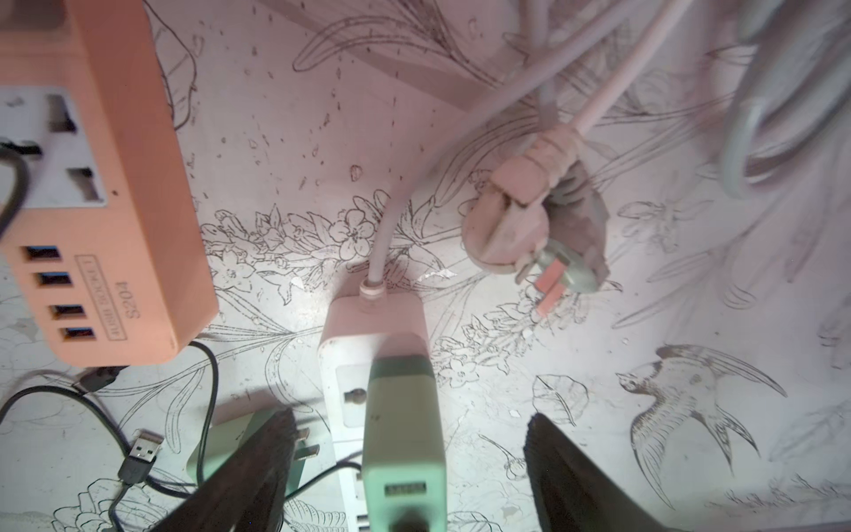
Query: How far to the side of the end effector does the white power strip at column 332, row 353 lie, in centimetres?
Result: Maybe 3.3 cm to the left.
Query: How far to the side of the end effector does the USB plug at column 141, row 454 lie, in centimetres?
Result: Maybe 15.7 cm to the left.
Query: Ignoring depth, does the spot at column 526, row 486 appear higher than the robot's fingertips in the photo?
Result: No.
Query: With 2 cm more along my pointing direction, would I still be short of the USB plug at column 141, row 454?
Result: Yes.
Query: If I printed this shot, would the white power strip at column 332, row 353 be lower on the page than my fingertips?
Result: No.
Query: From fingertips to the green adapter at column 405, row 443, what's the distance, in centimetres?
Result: About 0.4 cm straight-line.
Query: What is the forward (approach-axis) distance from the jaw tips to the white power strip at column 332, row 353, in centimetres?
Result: The white power strip at column 332, row 353: 3.2 cm.
